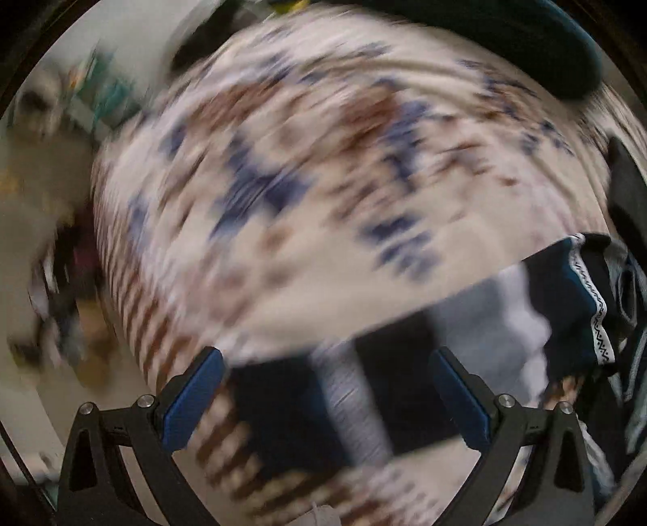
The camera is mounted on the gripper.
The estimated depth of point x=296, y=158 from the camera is 235 mm.
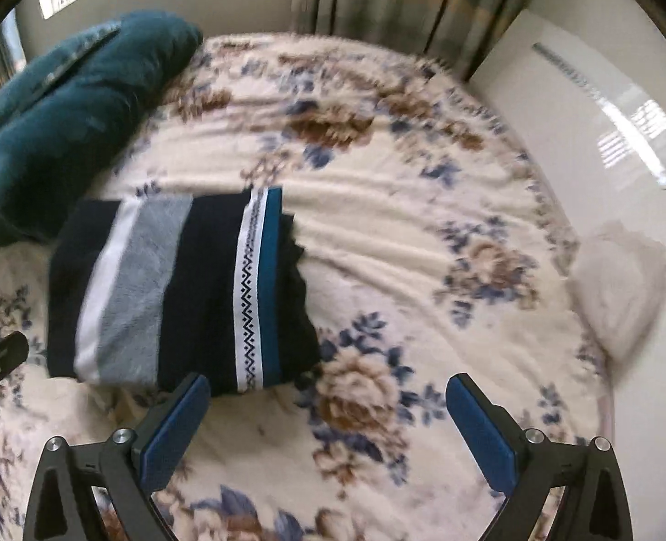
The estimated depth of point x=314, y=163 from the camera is 482 mm.
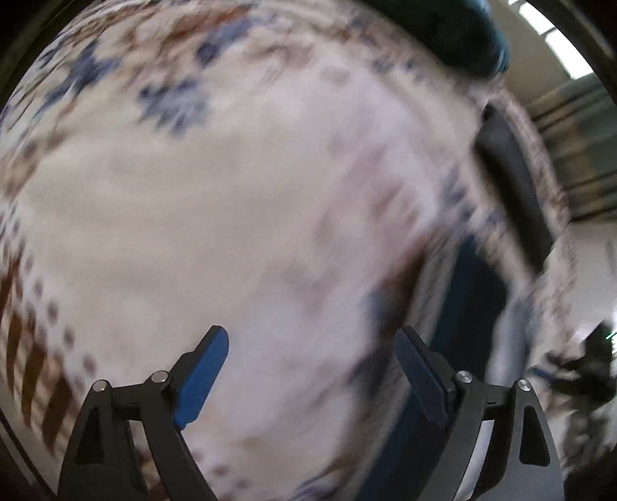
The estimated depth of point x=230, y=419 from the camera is 124 mm.
